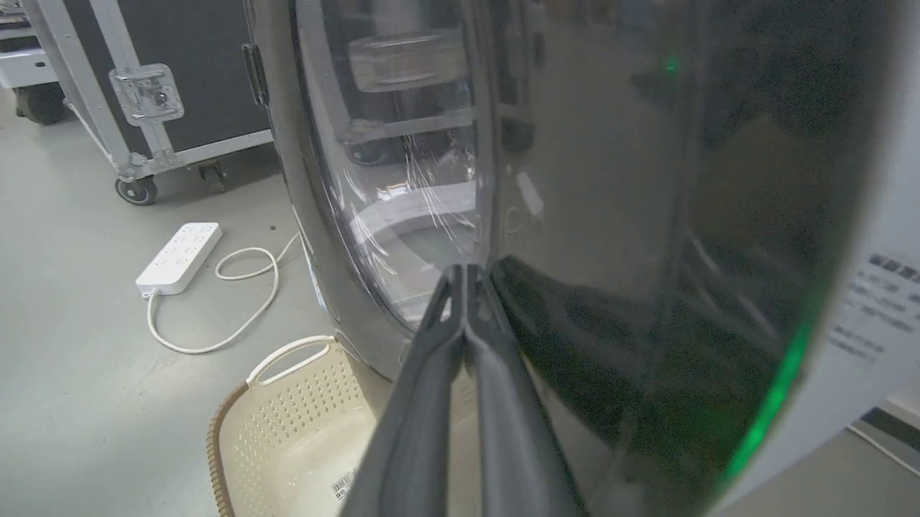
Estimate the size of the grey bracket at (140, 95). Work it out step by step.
Real size ≈ 12.4 cm
Edges: (120, 103), (174, 83)
Apparent size = √((174 − 120)² + (103 − 83)²) = 58 px
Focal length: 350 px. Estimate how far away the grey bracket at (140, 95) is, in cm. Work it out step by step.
Depth = focal length × real size ÷ apparent size = 350 × 12.4 ÷ 58 = 74.8 cm
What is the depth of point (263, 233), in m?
0.951
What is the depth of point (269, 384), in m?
0.458
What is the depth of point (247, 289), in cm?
77.8
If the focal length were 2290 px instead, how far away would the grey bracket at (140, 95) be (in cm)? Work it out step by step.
Depth = focal length × real size ÷ apparent size = 2290 × 12.4 ÷ 58 = 489.6 cm
